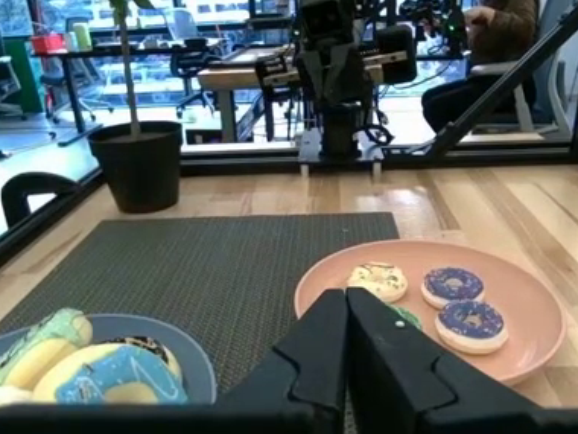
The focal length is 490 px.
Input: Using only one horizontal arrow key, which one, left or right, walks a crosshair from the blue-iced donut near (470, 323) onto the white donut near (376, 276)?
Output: Left.
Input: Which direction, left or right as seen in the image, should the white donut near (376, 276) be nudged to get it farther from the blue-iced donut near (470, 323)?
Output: Left.
